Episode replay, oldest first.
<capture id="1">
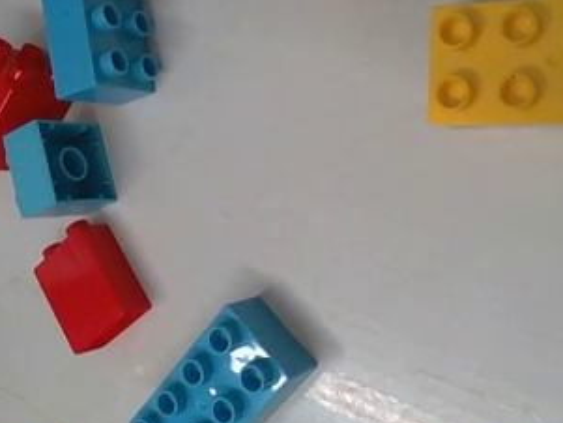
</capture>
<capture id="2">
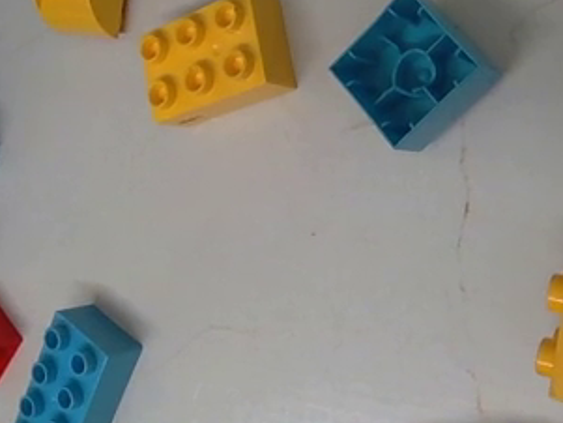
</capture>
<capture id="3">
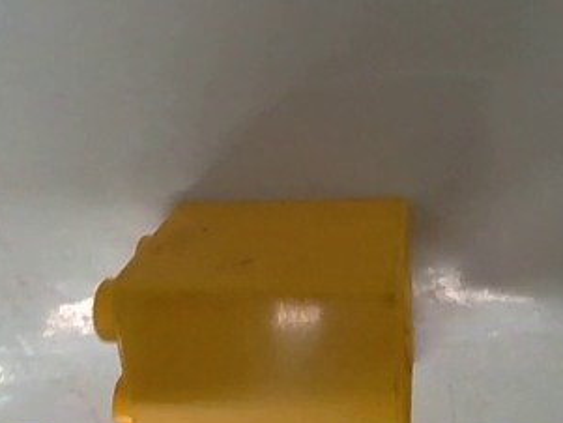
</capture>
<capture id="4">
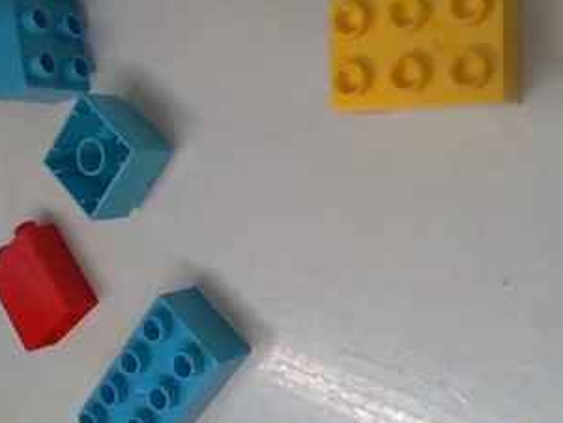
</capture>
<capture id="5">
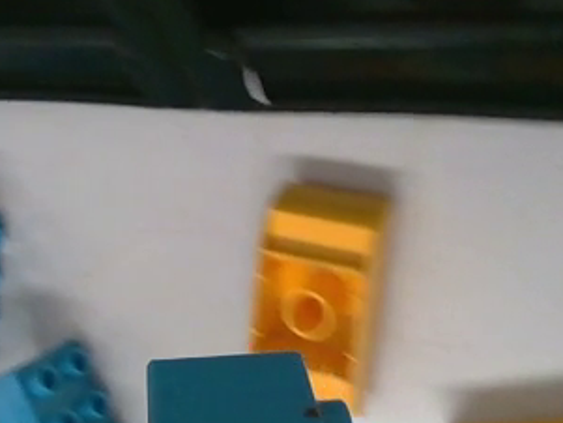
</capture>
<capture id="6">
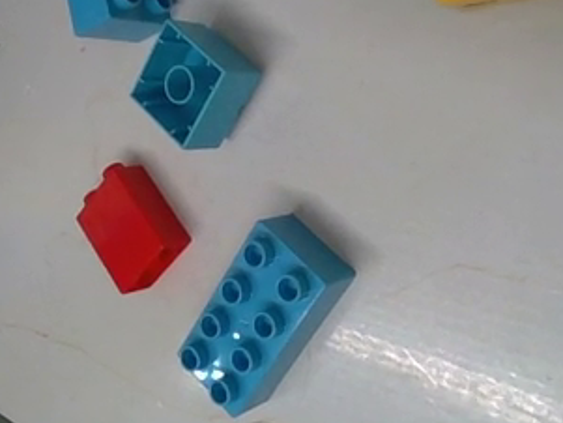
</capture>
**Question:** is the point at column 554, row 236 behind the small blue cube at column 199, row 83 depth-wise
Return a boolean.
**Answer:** False

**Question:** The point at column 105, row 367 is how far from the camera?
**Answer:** 0.314 meters

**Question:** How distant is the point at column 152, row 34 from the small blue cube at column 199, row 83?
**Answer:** 0.047 meters

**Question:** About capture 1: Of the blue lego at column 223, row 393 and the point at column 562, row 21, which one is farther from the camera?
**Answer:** The blue lego at column 223, row 393

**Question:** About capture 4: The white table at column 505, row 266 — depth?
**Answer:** 0.202 meters

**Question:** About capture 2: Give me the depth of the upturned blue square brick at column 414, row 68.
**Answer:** 0.209 meters

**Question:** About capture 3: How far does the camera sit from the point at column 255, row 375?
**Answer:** 0.096 meters

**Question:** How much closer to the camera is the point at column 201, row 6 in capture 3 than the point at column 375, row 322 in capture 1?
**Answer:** 0.118 meters

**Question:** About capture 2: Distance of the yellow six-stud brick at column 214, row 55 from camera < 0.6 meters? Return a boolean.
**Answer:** True

